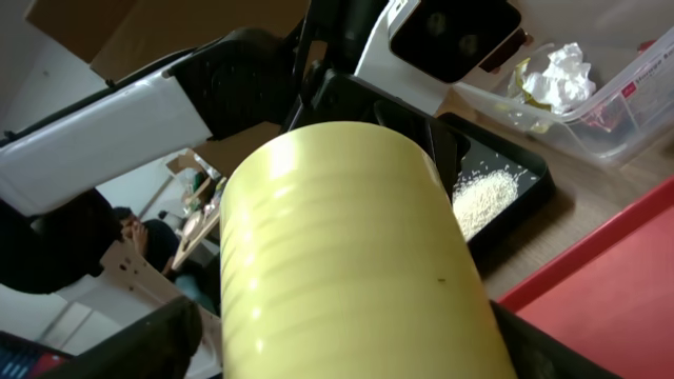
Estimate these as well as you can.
depth to the surface at (440, 233): 8 cm
distance between the surface at (440, 233) and the surface at (141, 132): 24 cm
depth at the surface at (141, 132): 25 cm
depth reading for the surface at (24, 104): 221 cm
depth order the surface at (105, 333) vs the surface at (381, 177) - farther: the surface at (105, 333)
the surface at (44, 17) camera depth: 74 cm
depth reading for the surface at (656, 234): 30 cm
